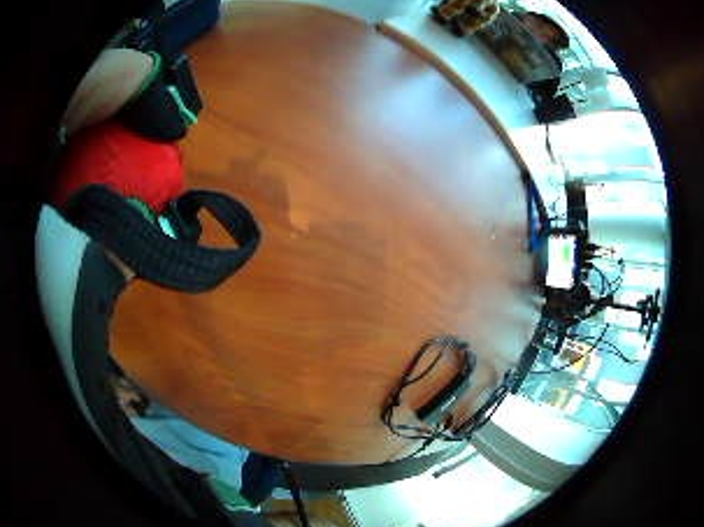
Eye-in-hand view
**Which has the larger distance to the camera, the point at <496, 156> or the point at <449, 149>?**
point at <496, 156>

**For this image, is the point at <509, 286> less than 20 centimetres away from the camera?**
nope

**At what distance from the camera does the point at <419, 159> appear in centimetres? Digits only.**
15.2

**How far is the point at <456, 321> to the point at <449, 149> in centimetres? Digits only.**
21.6

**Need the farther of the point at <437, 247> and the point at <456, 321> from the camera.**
point at <456, 321>

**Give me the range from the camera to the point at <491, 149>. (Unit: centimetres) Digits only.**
19.2

